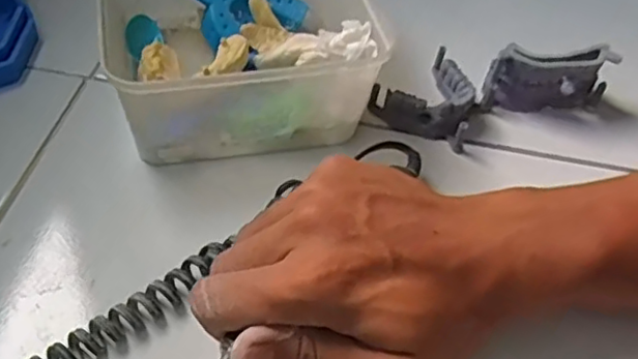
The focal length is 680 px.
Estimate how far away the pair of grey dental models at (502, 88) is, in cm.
43.5
